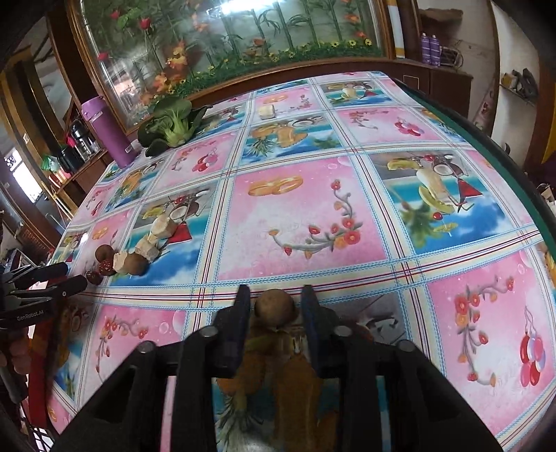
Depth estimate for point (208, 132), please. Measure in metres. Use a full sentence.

The range from the camera to point (208, 132) is 0.364 metres.

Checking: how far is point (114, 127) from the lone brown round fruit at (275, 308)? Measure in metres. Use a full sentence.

Measured in 3D, the distance from point (114, 127) to the lone brown round fruit at (275, 308) is 0.565 metres.

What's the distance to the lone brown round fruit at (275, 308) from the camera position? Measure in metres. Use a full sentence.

The image puts the lone brown round fruit at (275, 308) at a depth of 0.111 metres.

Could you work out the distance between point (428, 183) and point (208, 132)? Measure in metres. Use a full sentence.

A string stretched from point (428, 183) to point (208, 132) would measure 0.372 metres.

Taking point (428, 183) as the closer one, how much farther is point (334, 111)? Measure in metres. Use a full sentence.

Relative to point (428, 183), point (334, 111) is further back by 0.137 metres.

